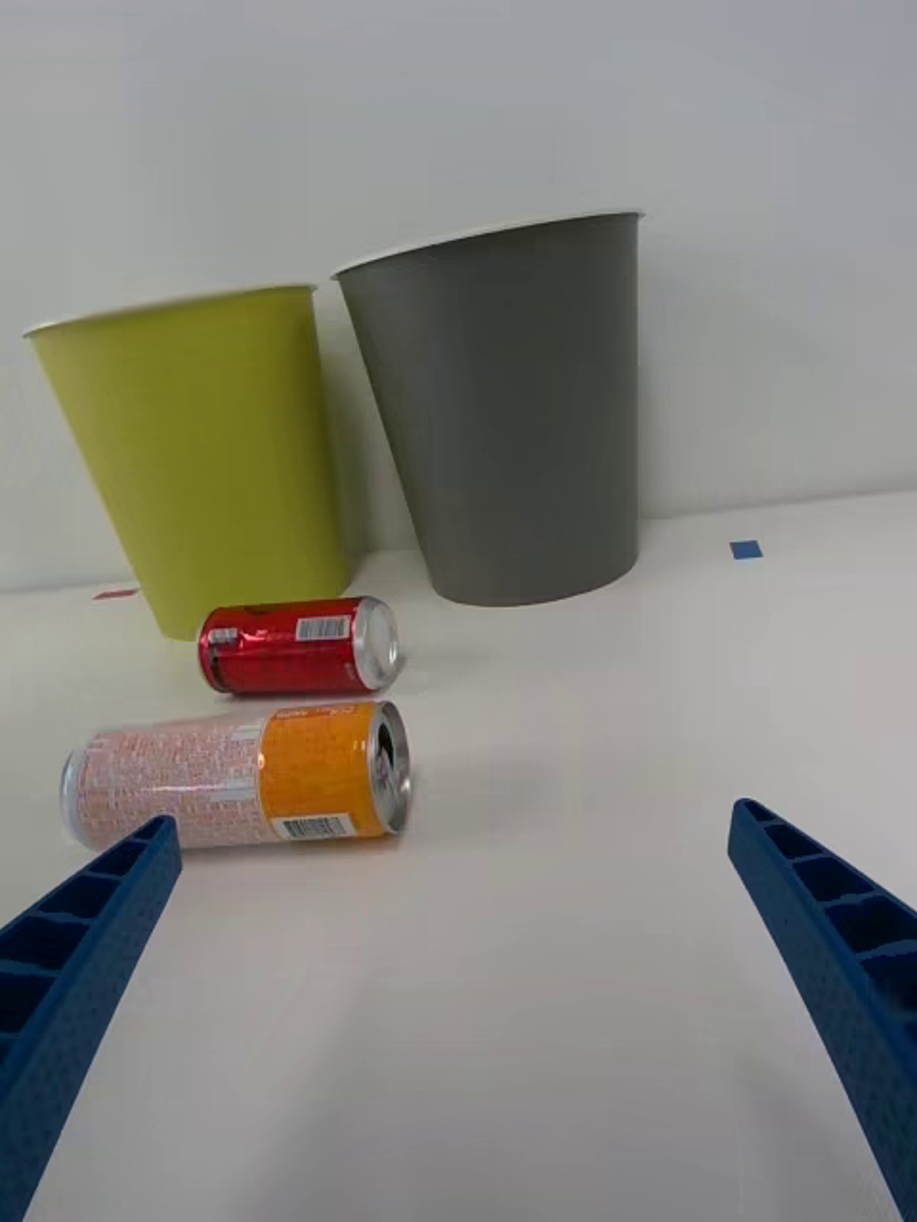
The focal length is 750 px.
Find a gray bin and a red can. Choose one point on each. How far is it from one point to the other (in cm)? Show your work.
Gray bin: pixel (507, 401), depth: about 44.8 cm
Red can: pixel (335, 646), depth: about 39.9 cm
Difference in the image plane: about 17.2 cm
Depth difference = 44.8 - 39.9 = 4.9 cm
Total distance = sqrt(difference in the image plane^2 + depth difference^2) = sqrt(17.2^2 + 4.9^2) = 17.9 cm
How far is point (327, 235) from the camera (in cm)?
58.1
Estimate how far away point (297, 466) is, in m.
0.533
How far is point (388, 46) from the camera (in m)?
0.526
